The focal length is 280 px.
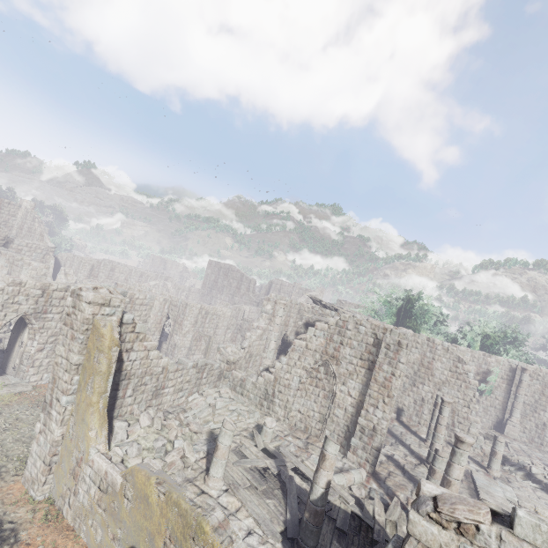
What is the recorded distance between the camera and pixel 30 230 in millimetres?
35947

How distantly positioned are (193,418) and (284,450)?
4.74 meters

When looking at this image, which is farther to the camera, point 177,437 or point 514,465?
point 514,465

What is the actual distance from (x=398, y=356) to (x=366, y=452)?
16.1 ft

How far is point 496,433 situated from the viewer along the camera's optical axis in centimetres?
2594

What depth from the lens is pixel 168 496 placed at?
7351 millimetres

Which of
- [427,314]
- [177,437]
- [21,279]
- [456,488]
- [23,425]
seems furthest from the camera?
[427,314]

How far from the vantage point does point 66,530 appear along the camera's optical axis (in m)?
8.78

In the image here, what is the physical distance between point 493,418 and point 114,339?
3375 centimetres

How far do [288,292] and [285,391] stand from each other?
39405mm

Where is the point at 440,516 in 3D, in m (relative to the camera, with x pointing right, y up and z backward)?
(2.90, -4.23, -4.84)

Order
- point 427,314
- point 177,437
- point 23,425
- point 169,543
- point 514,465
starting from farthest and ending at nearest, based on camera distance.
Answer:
point 427,314, point 514,465, point 23,425, point 177,437, point 169,543

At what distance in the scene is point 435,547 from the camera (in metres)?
4.75

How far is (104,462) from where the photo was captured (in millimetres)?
8797

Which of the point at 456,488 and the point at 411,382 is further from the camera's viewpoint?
the point at 411,382

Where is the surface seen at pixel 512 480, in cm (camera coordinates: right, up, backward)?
(1439, -1253, -1684)

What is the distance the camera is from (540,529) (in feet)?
13.9

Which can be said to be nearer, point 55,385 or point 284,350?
point 55,385

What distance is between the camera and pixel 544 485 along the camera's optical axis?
16940 millimetres

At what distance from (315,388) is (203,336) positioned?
29.5ft

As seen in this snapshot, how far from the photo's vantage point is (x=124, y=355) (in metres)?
11.8

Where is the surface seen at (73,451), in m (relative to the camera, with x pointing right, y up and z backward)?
(-6.83, -6.09, -9.57)

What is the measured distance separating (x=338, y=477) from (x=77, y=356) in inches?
448
